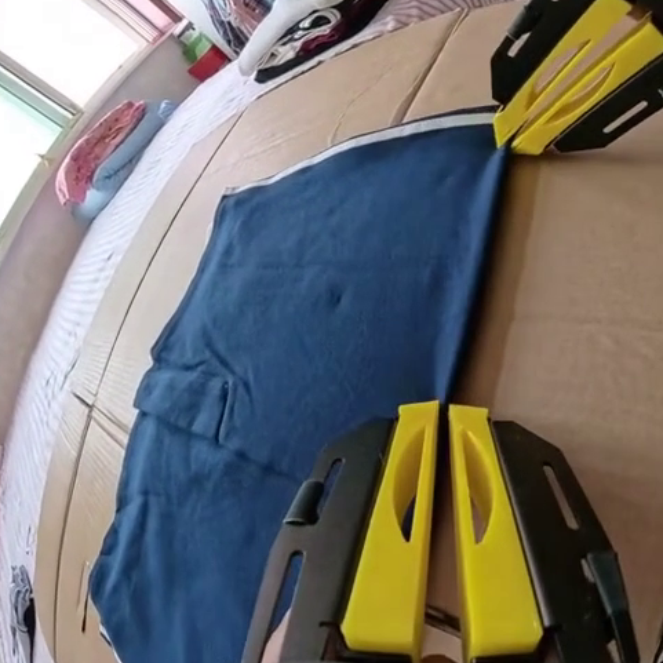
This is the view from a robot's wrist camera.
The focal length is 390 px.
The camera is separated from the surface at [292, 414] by 0.371 m.
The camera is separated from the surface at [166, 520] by 0.443 m.
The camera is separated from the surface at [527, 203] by 0.333 m.
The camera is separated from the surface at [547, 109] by 0.295 m.
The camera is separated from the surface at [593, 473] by 0.203 m.
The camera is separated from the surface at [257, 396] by 0.414 m.
